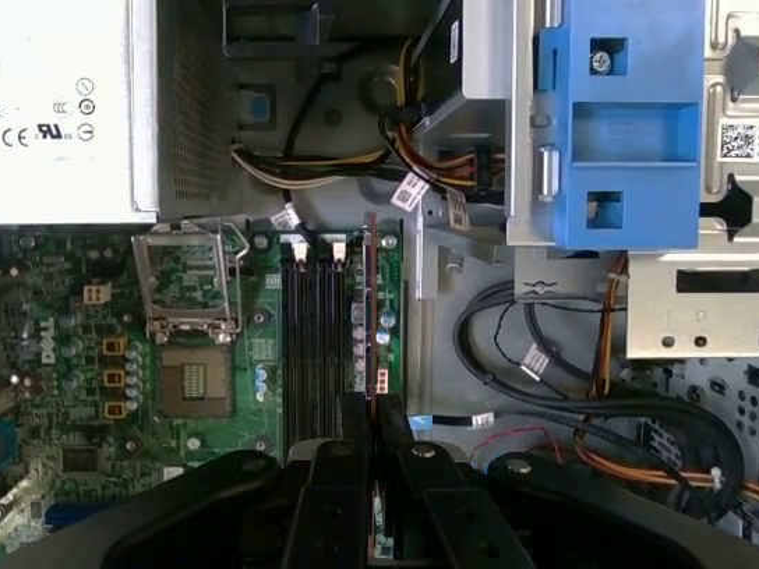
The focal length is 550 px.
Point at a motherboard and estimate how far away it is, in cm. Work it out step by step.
Location: (159, 353)
Opposite edges: (14, 397), (402, 382)
Apparent span = sqrt((402 - 14)^2 + (397 - 382)^2) = 388 px
Actual span ≈ 22.3 cm
Depth = focal length * actual span / apparent span = 550 * 22.3 / 388 = 31.6 cm
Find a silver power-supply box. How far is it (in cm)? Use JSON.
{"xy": [55, 91], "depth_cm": 16.4}
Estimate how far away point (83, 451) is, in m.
0.32
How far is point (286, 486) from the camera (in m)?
0.10
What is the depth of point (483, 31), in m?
0.16
